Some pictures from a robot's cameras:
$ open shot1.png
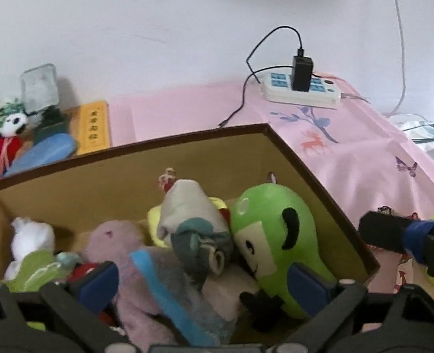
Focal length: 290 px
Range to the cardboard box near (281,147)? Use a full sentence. Relative to the camera, the cardboard box near (281,147) sits at a depth of 292 mm.
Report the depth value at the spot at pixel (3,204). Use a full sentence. In this image, the depth of the spot at pixel (3,204) is roughly 245 mm.
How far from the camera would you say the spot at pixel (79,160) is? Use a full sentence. The spot at pixel (79,160) lies at roughly 265 mm from the camera.
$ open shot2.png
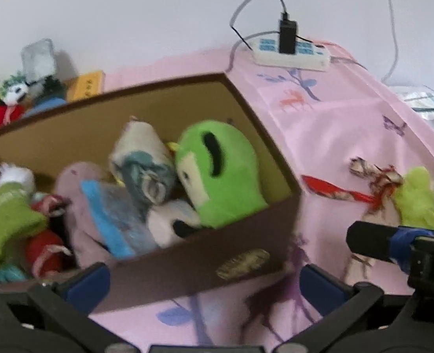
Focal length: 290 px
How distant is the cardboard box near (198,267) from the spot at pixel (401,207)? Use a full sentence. The distance of the spot at pixel (401,207) from the cardboard box near (198,267) is about 242 mm.
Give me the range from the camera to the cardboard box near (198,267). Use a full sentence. The distance from the camera to the cardboard box near (198,267) is 208 mm.
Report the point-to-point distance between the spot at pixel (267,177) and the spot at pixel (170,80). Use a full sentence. The 3D distance between the spot at pixel (267,177) and the spot at pixel (170,80) comes to 164 mm.
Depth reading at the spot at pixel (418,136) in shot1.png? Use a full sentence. From where the picture was taken, the spot at pixel (418,136) in shot1.png is about 726 mm away.
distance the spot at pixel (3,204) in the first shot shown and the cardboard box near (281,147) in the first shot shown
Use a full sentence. The 3D distance between the spot at pixel (3,204) in the first shot shown and the cardboard box near (281,147) in the first shot shown comes to 297 mm.
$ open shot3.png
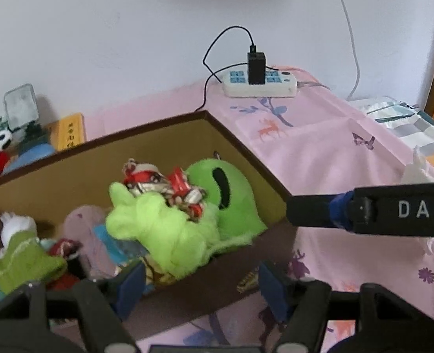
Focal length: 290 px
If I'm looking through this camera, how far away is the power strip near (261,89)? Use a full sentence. Measured from the camera, the power strip near (261,89) is 613 mm away.
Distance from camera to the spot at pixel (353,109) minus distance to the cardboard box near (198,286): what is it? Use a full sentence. The range offset of the spot at pixel (353,109) beyond the cardboard box near (198,286) is 368 mm.
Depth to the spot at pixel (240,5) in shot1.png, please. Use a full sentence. The camera's distance to the spot at pixel (240,5) in shot1.png comes out to 514 mm.
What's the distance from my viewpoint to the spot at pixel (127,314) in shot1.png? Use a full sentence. The distance between the lens and the spot at pixel (127,314) in shot1.png is 219 mm.
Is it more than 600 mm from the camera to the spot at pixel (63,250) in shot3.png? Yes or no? No
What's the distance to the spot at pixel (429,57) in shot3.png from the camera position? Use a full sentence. The camera's distance to the spot at pixel (429,57) in shot3.png comes out to 982 mm.
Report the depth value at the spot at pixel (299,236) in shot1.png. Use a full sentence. Along the camera's viewing axis, the spot at pixel (299,236) in shot1.png is 224 mm out.
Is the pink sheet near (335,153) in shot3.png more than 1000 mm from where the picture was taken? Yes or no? No
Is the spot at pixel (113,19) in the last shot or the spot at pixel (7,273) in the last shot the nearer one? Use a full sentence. Looking at the spot at pixel (113,19) in the last shot and the spot at pixel (7,273) in the last shot, what sits nearer the lens is the spot at pixel (7,273) in the last shot.
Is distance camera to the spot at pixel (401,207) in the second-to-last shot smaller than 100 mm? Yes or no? No
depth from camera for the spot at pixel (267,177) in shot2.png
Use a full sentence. The image puts the spot at pixel (267,177) in shot2.png at a depth of 244 mm.
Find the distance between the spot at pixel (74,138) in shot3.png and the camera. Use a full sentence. The z-distance from the camera to the spot at pixel (74,138) in shot3.png is 516 mm.
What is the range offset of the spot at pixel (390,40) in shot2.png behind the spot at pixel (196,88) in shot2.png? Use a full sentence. The depth gap between the spot at pixel (196,88) in shot2.png and the farther spot at pixel (390,40) in shot2.png is 367 mm.
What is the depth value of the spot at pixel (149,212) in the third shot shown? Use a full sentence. Relative to the camera, the spot at pixel (149,212) in the third shot shown sits at a depth of 239 mm.
